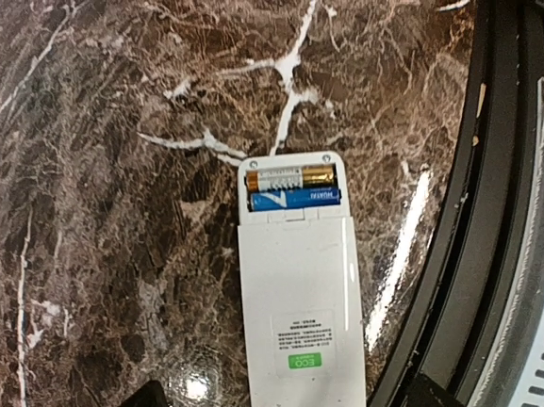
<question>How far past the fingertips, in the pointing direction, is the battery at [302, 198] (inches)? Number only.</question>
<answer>3.2</answer>
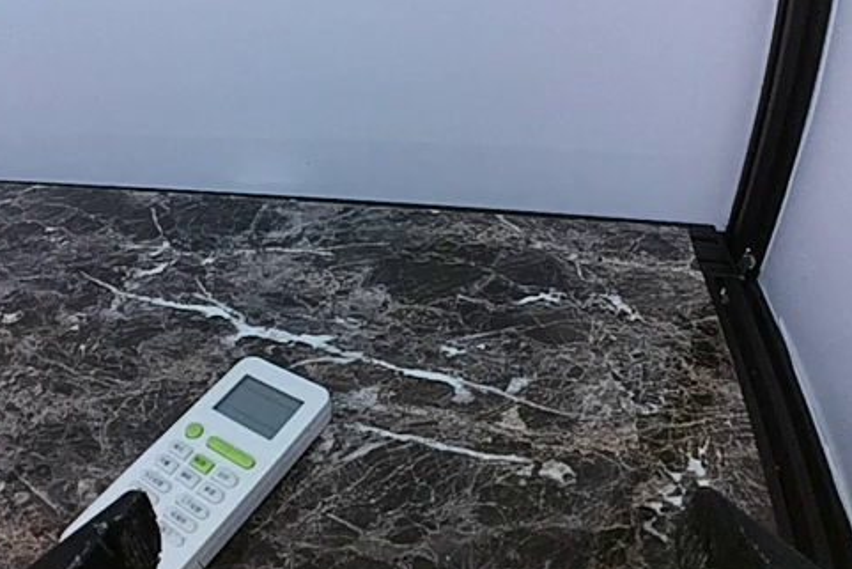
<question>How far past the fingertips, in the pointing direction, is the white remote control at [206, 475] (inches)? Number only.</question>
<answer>4.1</answer>
